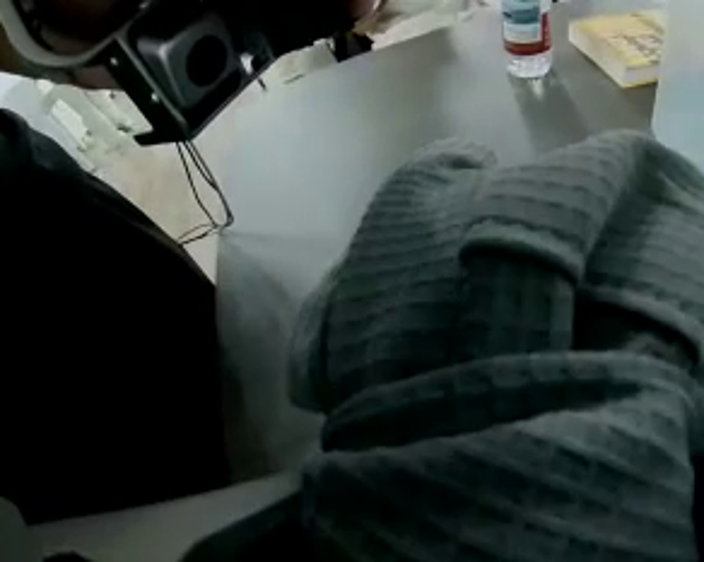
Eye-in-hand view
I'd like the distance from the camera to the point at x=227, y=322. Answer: about 396 millimetres
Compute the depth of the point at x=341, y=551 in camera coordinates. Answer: about 92 millimetres
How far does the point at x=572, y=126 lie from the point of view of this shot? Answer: about 334 millimetres
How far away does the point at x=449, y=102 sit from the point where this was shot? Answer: about 428 millimetres
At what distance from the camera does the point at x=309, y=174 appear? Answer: about 455 millimetres
